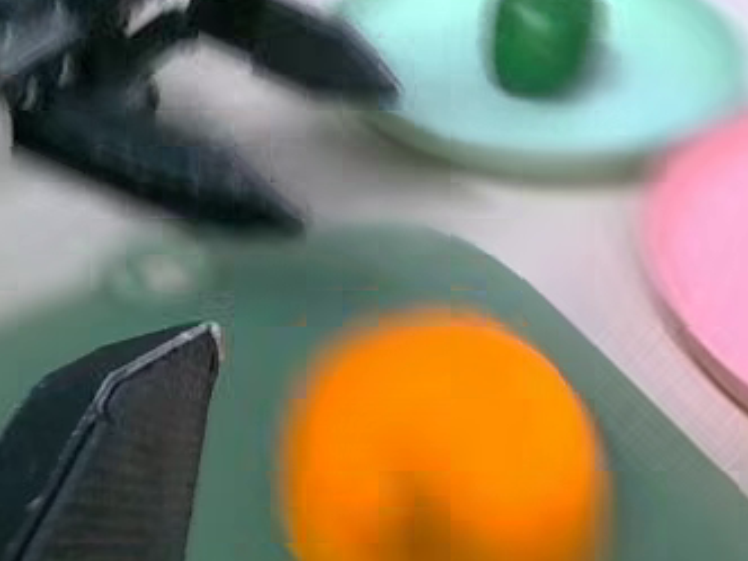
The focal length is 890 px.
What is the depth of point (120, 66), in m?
0.256
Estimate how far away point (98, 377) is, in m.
0.076
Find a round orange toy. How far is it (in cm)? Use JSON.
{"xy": [447, 487], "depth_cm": 17.7}
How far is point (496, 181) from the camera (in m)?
0.353
